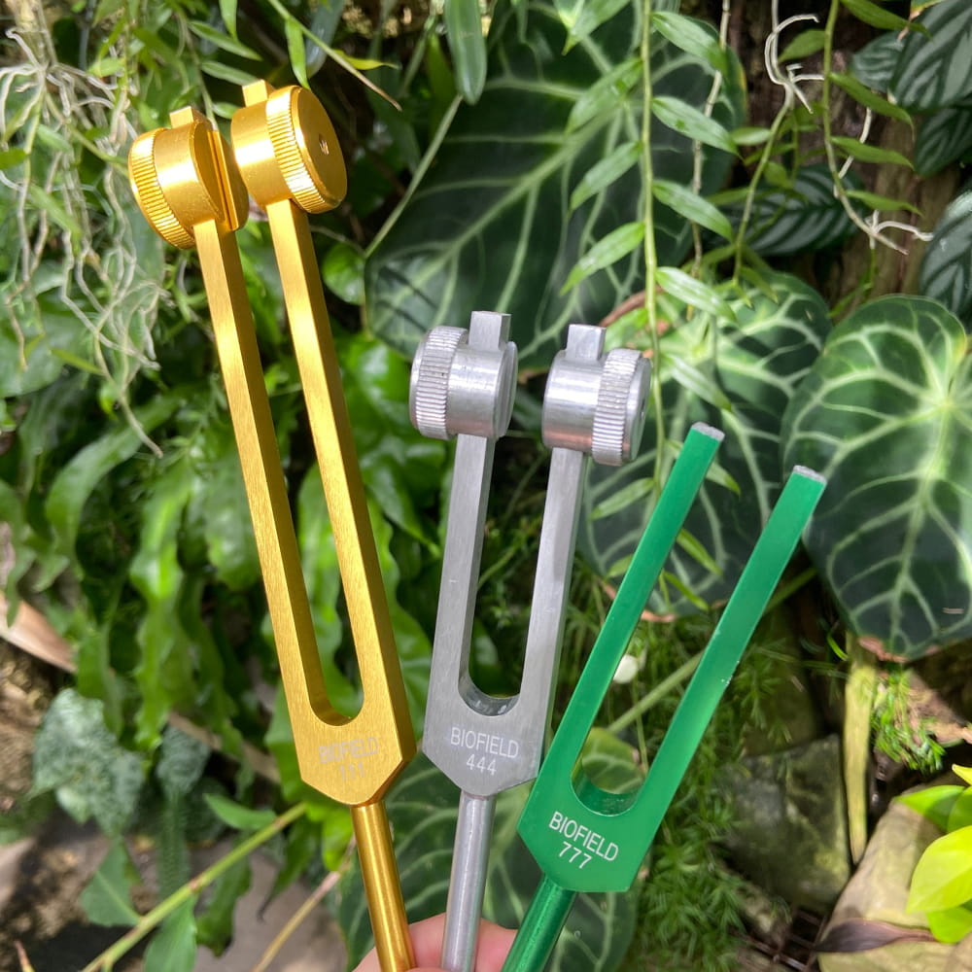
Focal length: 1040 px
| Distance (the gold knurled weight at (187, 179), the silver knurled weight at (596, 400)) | 4.5 inches |
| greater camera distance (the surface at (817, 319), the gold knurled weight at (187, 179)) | The surface at (817, 319) |
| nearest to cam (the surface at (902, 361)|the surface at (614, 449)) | The surface at (614, 449) |
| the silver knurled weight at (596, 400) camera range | 9.6 inches |
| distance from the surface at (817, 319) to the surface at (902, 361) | 1.5 inches |
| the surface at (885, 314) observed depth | 14.0 inches |
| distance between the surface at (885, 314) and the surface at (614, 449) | 6.3 inches |
